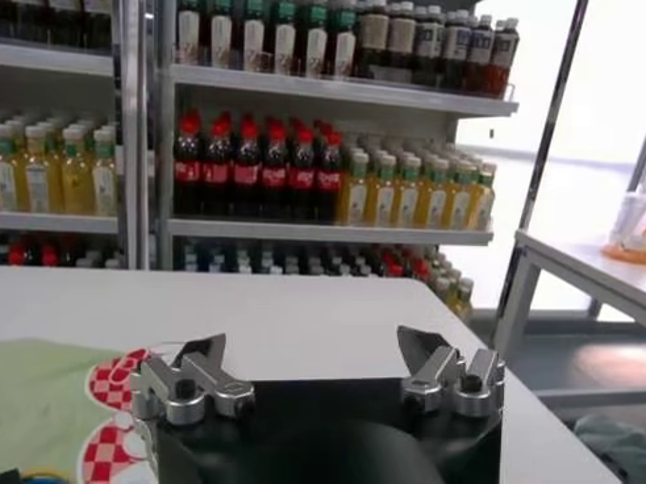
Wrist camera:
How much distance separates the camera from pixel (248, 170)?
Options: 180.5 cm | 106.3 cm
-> 106.3 cm
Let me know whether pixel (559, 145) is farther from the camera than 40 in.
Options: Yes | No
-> Yes
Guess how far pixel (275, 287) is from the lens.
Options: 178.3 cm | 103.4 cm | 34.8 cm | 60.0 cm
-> 60.0 cm
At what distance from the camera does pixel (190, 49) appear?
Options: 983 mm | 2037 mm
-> 983 mm
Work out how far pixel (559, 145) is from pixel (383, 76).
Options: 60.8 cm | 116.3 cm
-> 116.3 cm
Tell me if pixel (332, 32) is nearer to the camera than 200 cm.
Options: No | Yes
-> Yes
